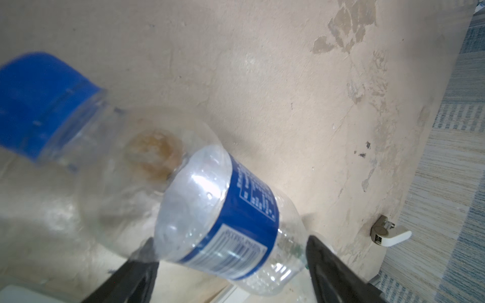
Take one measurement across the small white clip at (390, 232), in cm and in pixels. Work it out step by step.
Real size ≈ 5.4 cm
Opposite edges: (382, 246), (395, 224)
Apparent size = sqrt((395 - 382)^2 + (246 - 224)^2) = 26 px
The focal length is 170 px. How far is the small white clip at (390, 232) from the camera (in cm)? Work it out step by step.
Depth = focal length * real size / apparent size = 170 * 5.4 / 26 = 35.3 cm
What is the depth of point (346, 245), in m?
0.306
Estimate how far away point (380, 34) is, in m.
0.210
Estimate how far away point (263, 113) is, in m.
0.141
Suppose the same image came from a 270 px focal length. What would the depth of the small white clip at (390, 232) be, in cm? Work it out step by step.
Depth = focal length * real size / apparent size = 270 * 5.4 / 26 = 56.1 cm
